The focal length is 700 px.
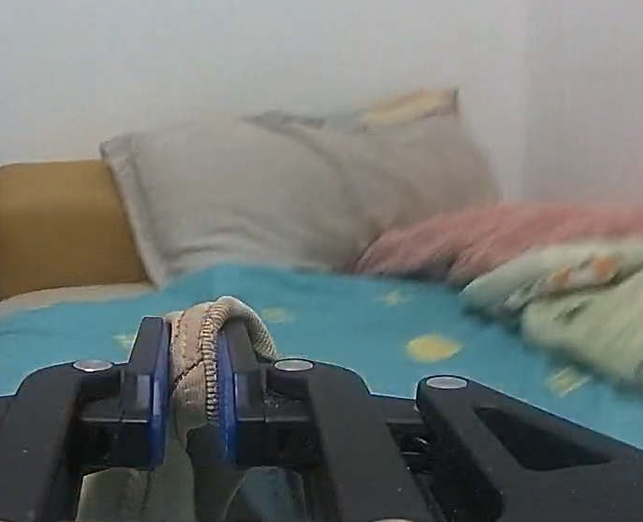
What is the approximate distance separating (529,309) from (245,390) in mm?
795

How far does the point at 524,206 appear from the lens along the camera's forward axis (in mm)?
1014

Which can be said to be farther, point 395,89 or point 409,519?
point 395,89

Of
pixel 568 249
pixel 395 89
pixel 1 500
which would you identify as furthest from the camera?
pixel 395 89

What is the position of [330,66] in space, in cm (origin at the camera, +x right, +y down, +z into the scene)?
(2.3, -36.9, 131.0)

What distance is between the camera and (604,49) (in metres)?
1.204

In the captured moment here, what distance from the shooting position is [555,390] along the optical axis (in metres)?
0.741

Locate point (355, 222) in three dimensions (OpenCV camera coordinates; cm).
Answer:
(5.5, -6.1, 113.9)

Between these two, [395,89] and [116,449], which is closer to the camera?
[116,449]

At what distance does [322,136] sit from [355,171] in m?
0.083

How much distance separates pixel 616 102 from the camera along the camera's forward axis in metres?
1.203

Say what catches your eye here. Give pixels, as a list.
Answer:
- tan garment (211,348)

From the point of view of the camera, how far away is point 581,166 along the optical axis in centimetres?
132.5

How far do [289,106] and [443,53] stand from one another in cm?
35.0

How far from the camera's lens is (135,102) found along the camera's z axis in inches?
47.79

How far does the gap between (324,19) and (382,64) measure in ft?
0.483

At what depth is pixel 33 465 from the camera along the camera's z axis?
0.074 m

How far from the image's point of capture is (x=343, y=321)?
36.78 inches
